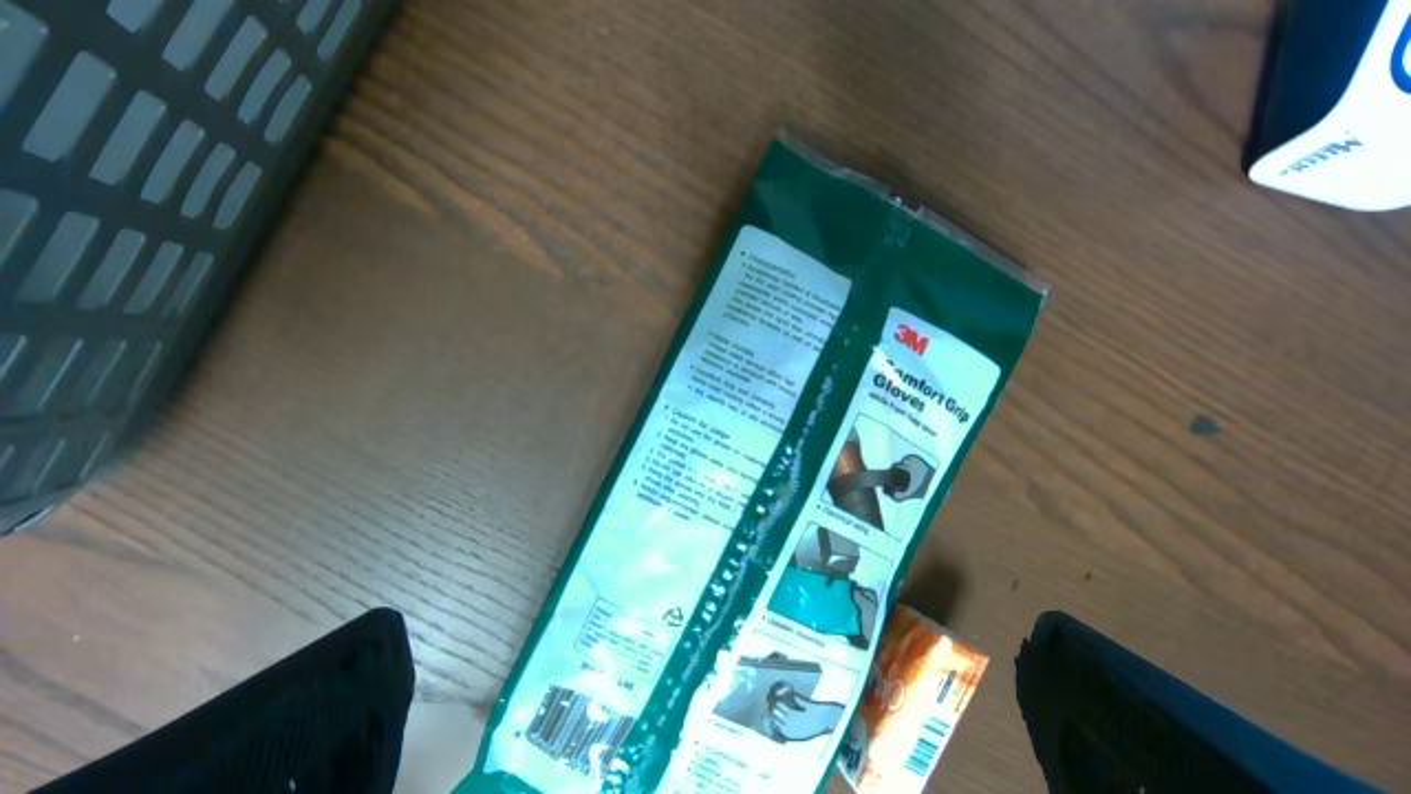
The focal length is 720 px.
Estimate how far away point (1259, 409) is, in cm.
36.1
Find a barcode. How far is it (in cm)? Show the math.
Pixel: (580, 731)
Opposite edges: (538, 713), (616, 750)
Apparent size = √((616 − 538)² + (750 − 713)²) = 86 px
Real size ≈ 3.4 cm
Depth = focal length × real size ÷ apparent size = 720 × 3.4 ÷ 86 = 28.5 cm
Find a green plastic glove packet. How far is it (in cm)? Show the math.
Pixel: (684, 691)
Opposite edges: (616, 462), (894, 597)
Apparent size = √((894 − 616)² + (597 − 462)²) = 309 px
Real size ≈ 12.9 cm
Depth = focal length × real size ÷ apparent size = 720 × 12.9 ÷ 309 = 30.1 cm
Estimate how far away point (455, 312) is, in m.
0.314
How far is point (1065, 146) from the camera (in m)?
0.350
